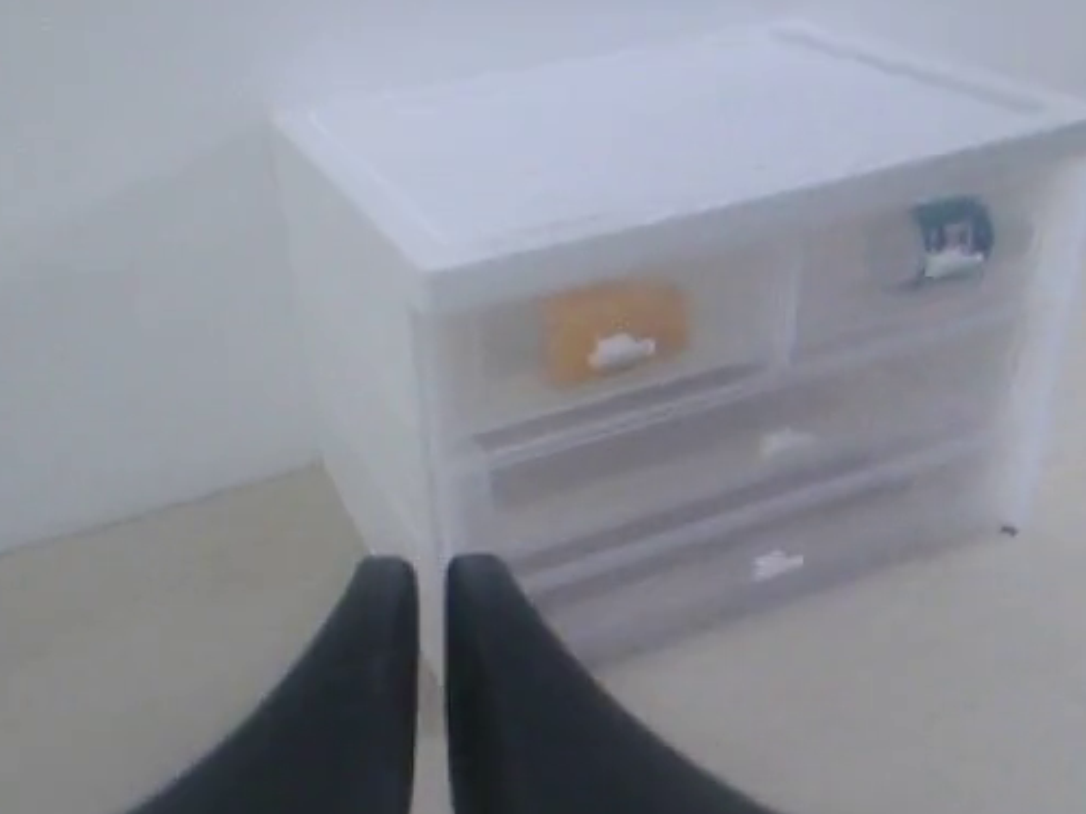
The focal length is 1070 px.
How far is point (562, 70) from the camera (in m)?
0.625
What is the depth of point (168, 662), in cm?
57.7
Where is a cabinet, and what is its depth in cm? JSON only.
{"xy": [699, 129], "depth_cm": 51.6}
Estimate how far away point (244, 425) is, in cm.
68.7
